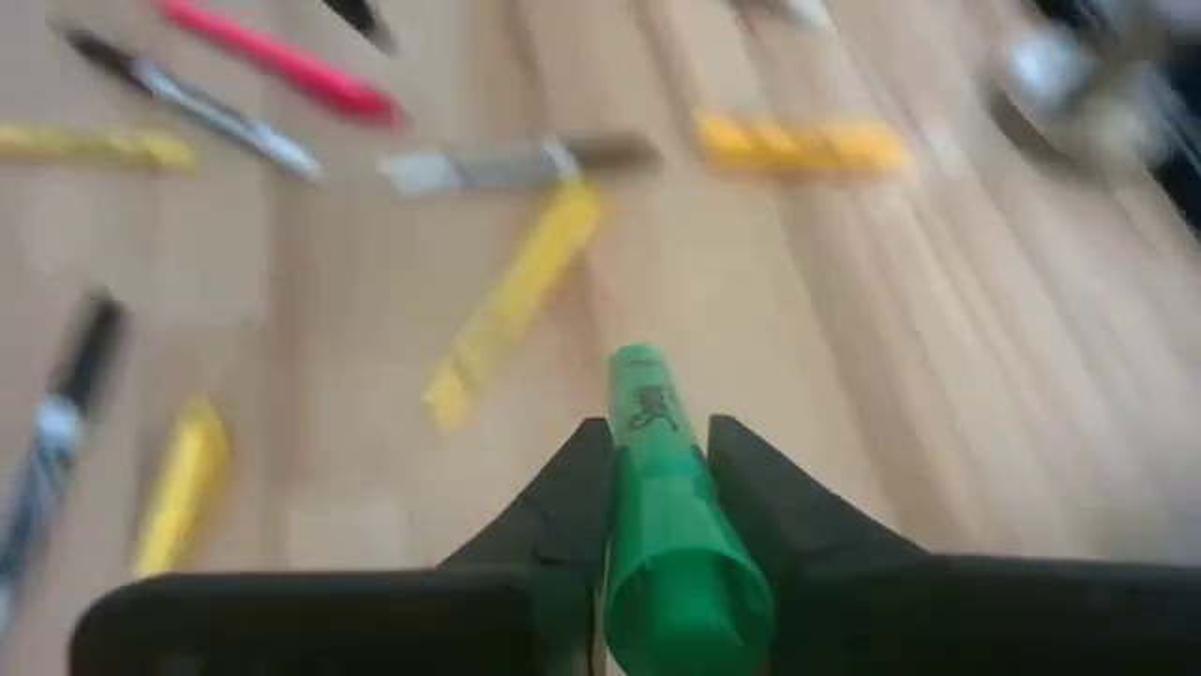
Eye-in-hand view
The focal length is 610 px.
The yellow marker at pixel x=507, y=312 — how wide is it in reality? A rough figure will do.
=> 0.02 m
Pick the nearer of the yellow marker at pixel x=507, y=312 and the green marker at pixel x=689, y=616.
A) the green marker
B) the yellow marker
=> A) the green marker
